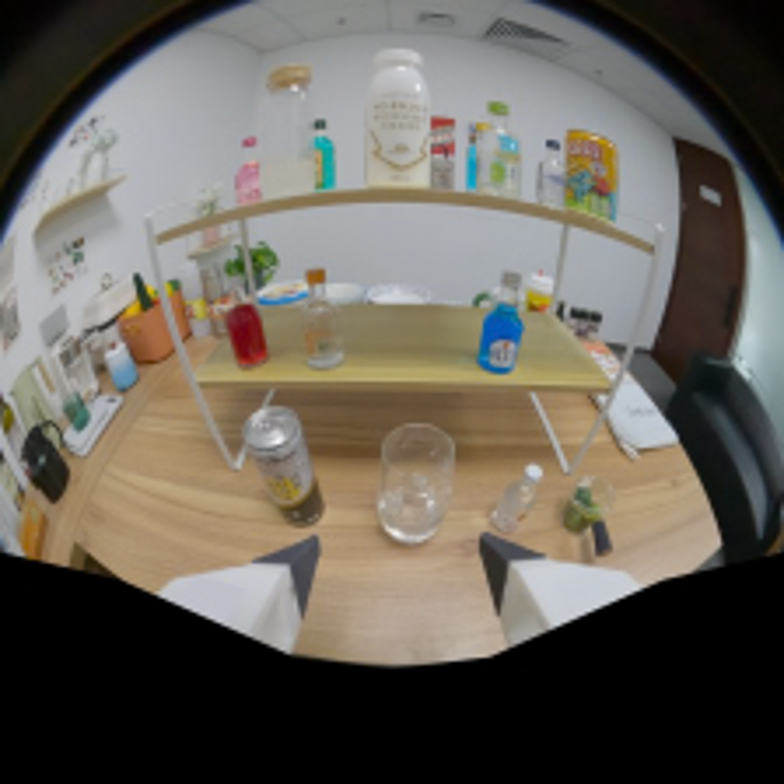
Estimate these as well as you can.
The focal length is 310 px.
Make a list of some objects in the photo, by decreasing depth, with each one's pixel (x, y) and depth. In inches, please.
white bottle: [190, 281], 24.4 in
white notebook: [635, 414], 17.6 in
two-tier wooden shelf rack: [393, 348], 13.1 in
clear glass cup: [418, 460], 11.9 in
clear glass cup: [593, 498], 11.9 in
white bottle: [516, 502], 11.3 in
red liquid bottle: [246, 330], 11.0 in
clear glass bottle: [320, 320], 10.5 in
blue liquid bottle: [502, 330], 10.5 in
clear glass bottle: [246, 183], 10.2 in
clear glass bottle: [323, 152], 9.8 in
white bottle: [547, 187], 9.8 in
silver beverage can: [274, 439], 9.6 in
clear glass bottle: [488, 152], 6.8 in

